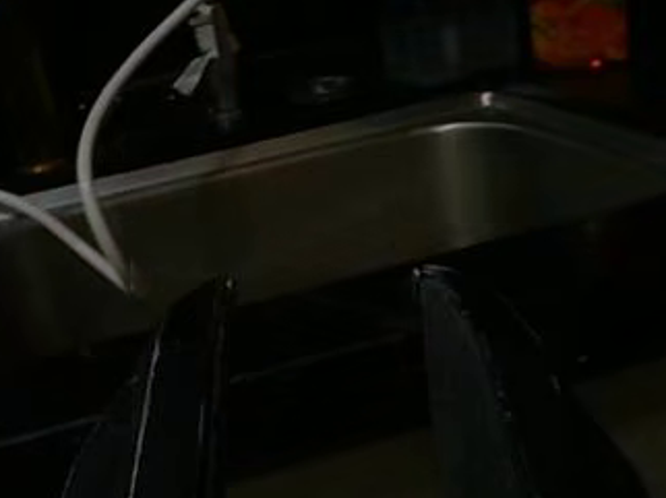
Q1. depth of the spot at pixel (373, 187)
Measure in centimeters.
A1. 82.7 cm

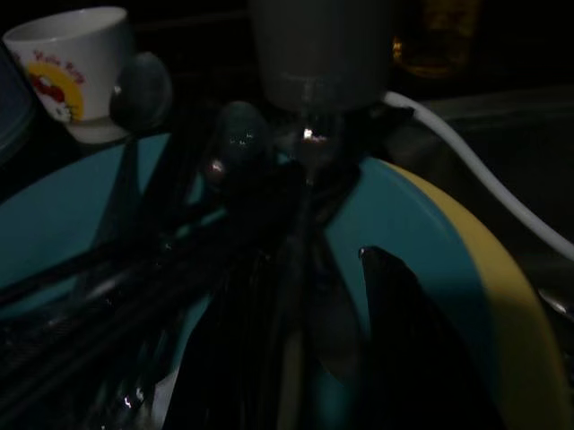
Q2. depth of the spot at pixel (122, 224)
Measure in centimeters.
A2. 16.5 cm

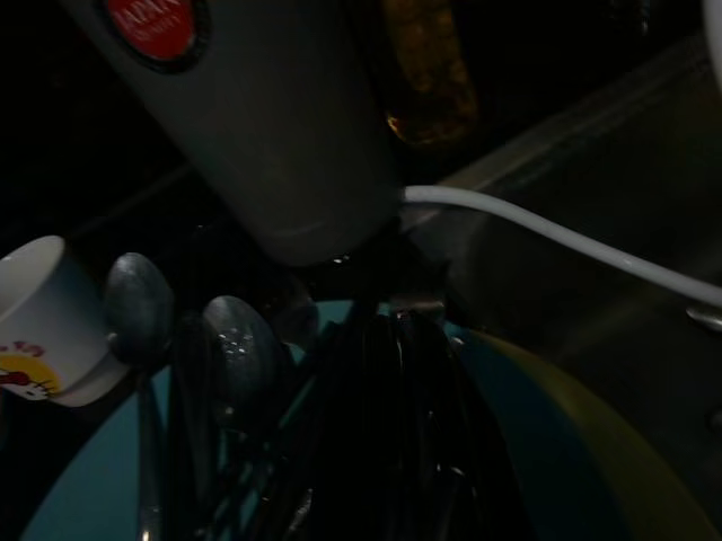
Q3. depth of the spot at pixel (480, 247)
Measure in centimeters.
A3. 28.7 cm

